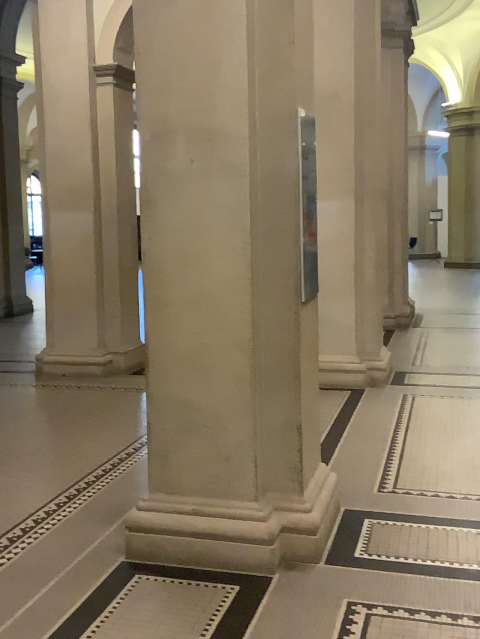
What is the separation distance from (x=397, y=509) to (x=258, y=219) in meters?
1.74

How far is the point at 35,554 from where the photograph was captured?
149 inches

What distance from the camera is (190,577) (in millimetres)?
3555

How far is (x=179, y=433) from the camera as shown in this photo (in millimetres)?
3783

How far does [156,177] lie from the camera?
363 centimetres

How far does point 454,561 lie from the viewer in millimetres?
3688

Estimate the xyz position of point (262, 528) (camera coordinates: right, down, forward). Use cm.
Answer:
(10, 94, 368)

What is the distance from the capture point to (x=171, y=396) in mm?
3765

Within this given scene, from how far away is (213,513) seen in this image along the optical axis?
3.77 m

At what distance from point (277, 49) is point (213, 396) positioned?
1605 millimetres

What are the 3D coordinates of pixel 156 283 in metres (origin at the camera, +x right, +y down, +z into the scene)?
(-0.39, -0.17, 3.72)

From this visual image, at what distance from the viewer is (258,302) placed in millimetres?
3702

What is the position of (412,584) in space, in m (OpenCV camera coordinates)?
(0.73, 1.11, 3.48)

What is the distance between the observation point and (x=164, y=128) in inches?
142
